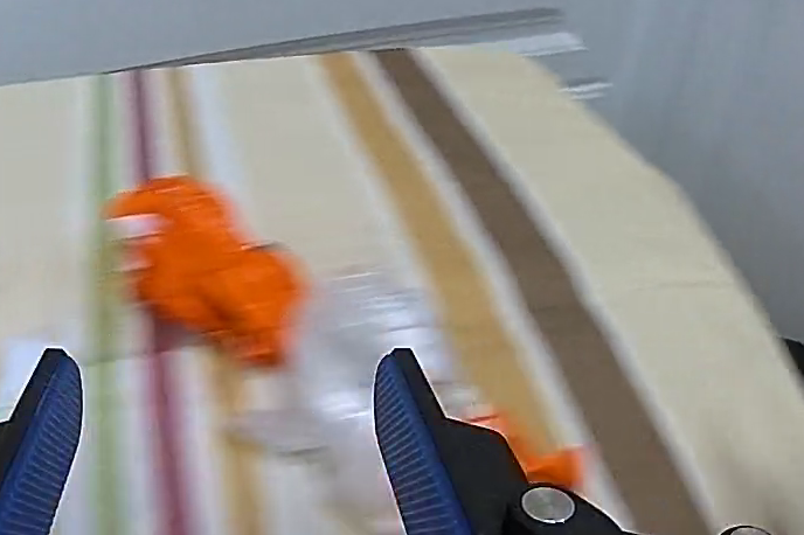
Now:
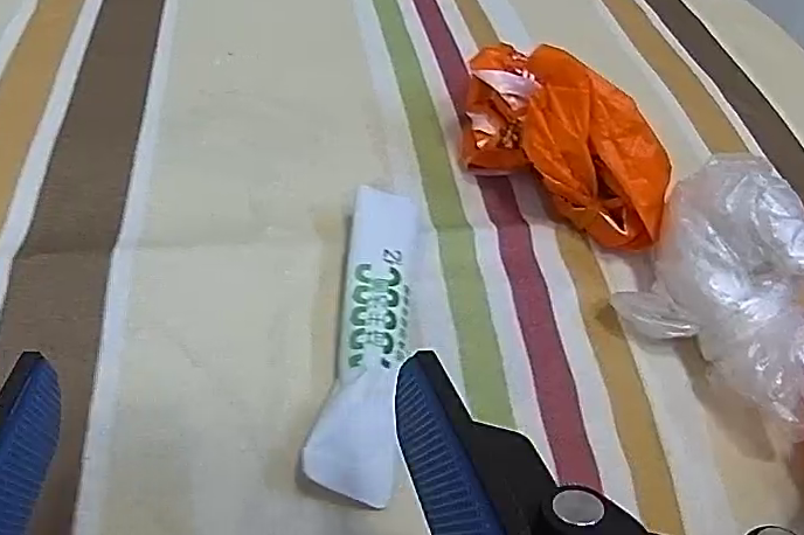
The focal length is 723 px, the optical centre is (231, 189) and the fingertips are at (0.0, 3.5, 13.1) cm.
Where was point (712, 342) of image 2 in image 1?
[323, 457]
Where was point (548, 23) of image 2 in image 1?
[260, 130]
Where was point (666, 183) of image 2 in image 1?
[289, 302]
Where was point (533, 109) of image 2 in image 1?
[164, 246]
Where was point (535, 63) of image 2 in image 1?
[166, 202]
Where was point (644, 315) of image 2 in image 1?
[260, 434]
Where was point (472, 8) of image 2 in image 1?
[185, 127]
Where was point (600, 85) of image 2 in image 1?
[209, 221]
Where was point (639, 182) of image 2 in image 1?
[257, 306]
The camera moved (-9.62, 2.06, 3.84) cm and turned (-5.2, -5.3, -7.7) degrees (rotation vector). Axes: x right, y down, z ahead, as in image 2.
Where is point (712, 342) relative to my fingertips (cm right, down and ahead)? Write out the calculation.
Match in image 1: (323, 457)
Lens distortion: too large to triangulate
Depth by eye: about 16.3 cm
Right of the camera: about 13.2 cm
Down from the camera: about 4.2 cm
From the fingertips = (right, down, depth) - fingertips = (13.2, 4.2, 16.3) - (0.0, 3.5, 13.1) = (13.2, 0.7, 3.2) cm
Between the fingers? no
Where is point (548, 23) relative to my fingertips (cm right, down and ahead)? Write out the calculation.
Match in image 1: (260, 130)
Lens distortion: too large to triangulate
Depth by eye: about 31.2 cm
Right of the camera: about 15.0 cm
Down from the camera: about -7.8 cm
From the fingertips = (right, down, depth) - fingertips = (15.0, -7.8, 31.2) - (0.0, 3.5, 13.1) = (15.0, -11.3, 18.1) cm
Between the fingers? no
